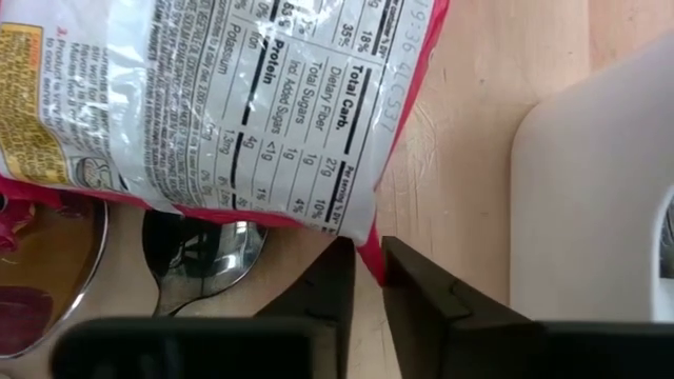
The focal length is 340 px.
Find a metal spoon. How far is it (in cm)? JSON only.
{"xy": [200, 263], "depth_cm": 11.0}
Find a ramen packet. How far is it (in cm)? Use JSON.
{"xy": [371, 244], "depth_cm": 8.5}
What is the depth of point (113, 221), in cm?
11.3
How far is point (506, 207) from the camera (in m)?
0.124
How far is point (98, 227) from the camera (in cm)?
10.8
